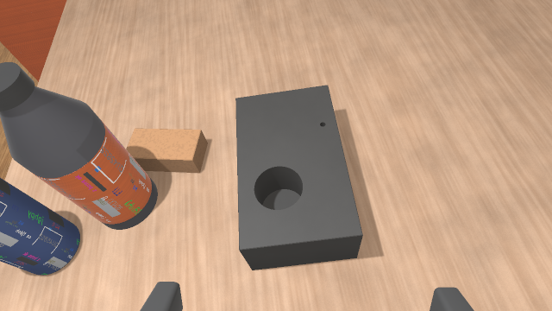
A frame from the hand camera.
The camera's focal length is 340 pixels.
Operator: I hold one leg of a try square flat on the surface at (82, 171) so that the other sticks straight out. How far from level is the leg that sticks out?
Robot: About 0 degrees.
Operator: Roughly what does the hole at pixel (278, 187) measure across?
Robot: About 1.6 inches.
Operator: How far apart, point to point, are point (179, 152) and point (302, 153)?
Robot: About 5.2 inches.
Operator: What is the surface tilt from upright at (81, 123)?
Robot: About 28 degrees.
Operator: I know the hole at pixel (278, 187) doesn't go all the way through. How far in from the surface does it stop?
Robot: About 1.6 inches.
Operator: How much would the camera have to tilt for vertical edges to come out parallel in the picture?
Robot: About 56 degrees.
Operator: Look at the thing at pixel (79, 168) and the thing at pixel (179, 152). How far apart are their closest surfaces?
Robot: About 0.2 inches.
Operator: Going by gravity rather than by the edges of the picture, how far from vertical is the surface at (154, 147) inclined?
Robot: About 90 degrees.
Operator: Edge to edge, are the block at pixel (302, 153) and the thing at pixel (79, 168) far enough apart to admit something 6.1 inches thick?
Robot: Nope.
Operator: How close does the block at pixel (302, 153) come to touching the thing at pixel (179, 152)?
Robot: About 1.7 inches.
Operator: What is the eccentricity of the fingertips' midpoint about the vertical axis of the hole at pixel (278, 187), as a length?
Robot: About 4.2 inches.
